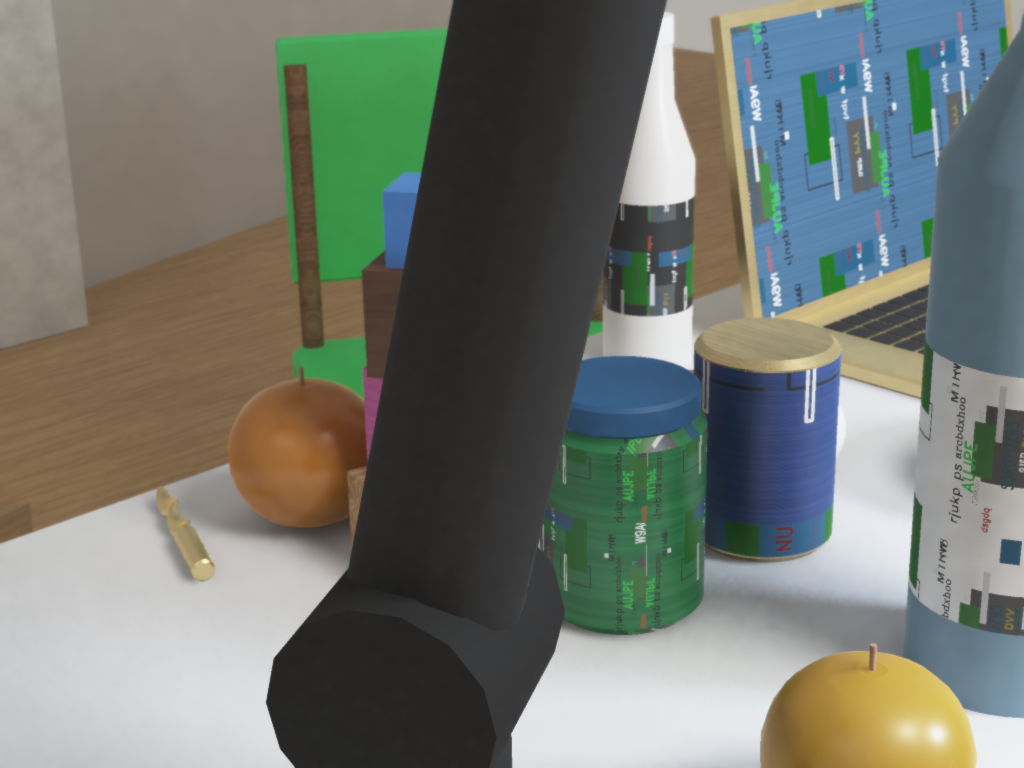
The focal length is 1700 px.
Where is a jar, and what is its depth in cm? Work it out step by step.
Location: (630, 497)
Edge pixels: (620, 634), (626, 356)
Apparent span = √((626 - 620)² + (634 - 356)²) = 278 px
Actual span ≈ 13.2 cm
Depth = focal length · actual span / apparent span = 1700 · 13.2 / 278 = 80.7 cm
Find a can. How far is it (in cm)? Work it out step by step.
Location: (769, 436)
Edge pixels: (759, 561), (769, 318)
Apparent span = √((769 - 759)² + (561 - 318)²) = 243 px
Actual span ≈ 12.5 cm
Depth = focal length · actual span / apparent span = 1700 · 12.5 / 243 = 87.4 cm
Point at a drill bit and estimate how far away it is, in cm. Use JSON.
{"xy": [185, 537], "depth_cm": 88.5}
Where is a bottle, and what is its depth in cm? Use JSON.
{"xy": [653, 230], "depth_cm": 109.5}
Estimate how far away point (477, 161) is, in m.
0.466
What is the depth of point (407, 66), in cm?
208.3
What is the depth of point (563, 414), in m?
0.511
